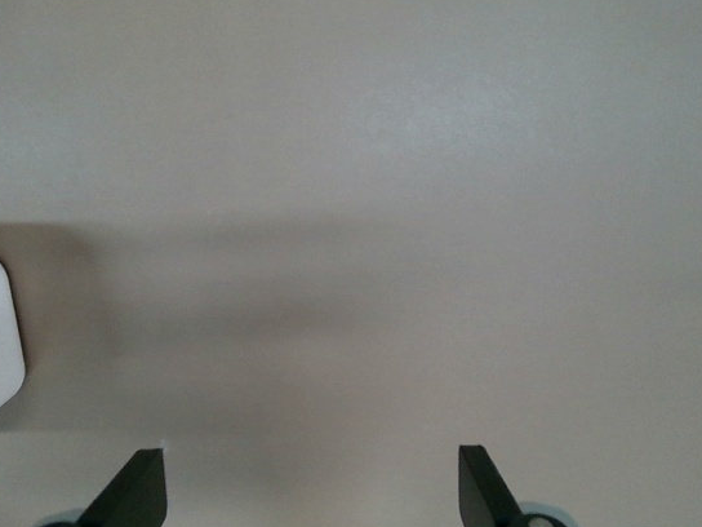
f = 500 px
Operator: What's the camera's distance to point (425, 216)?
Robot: Roughly 55.9 cm.
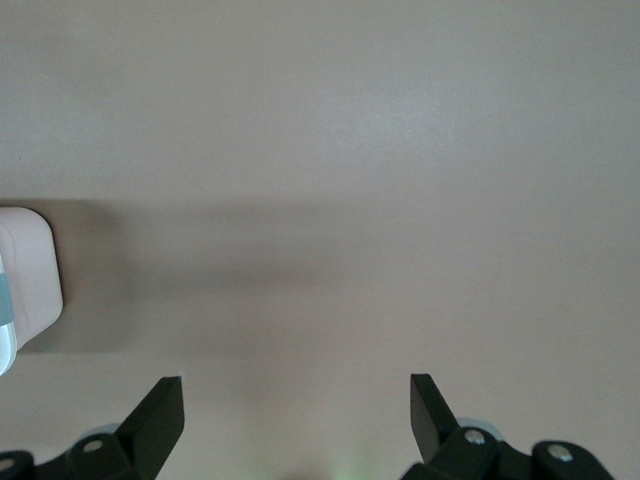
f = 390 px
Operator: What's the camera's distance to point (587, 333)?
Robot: Roughly 60.8 cm.
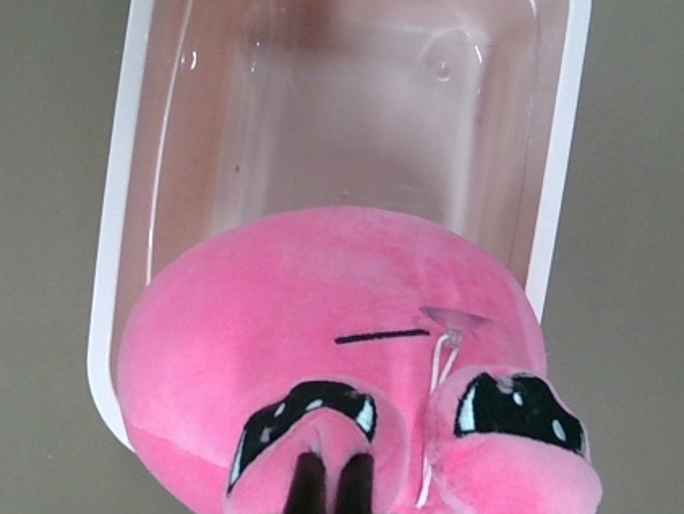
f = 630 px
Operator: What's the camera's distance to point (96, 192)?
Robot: Roughly 47.5 cm.
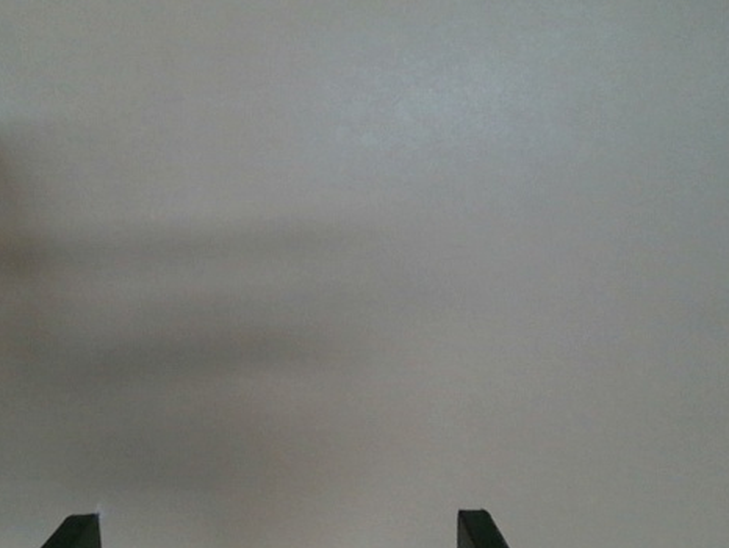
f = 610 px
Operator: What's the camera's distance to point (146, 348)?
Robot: Roughly 57.4 cm.
